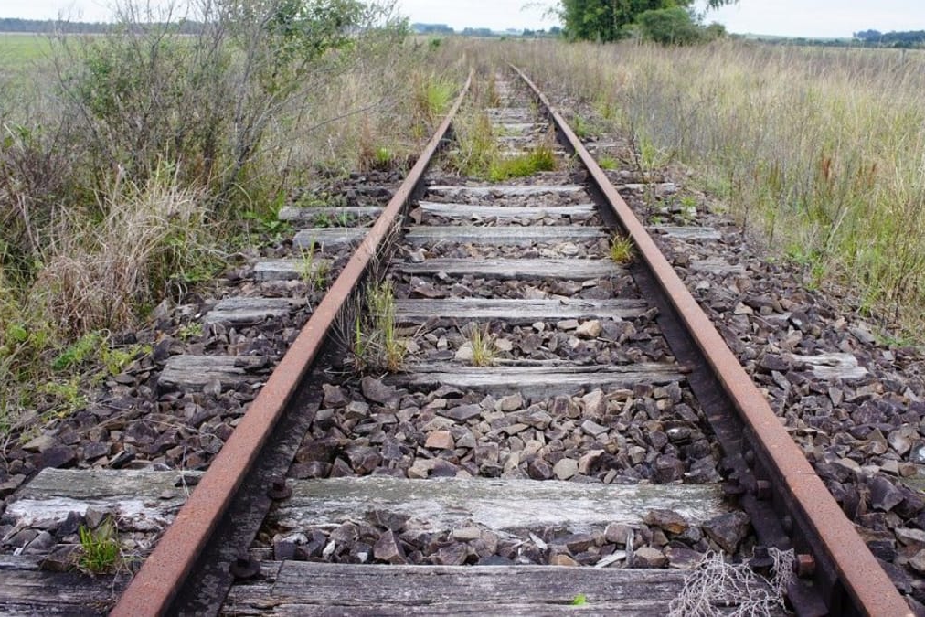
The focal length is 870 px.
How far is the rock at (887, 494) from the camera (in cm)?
234.6
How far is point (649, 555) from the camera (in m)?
2.135
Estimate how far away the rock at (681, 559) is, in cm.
212.5
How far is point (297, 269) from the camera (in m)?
4.324
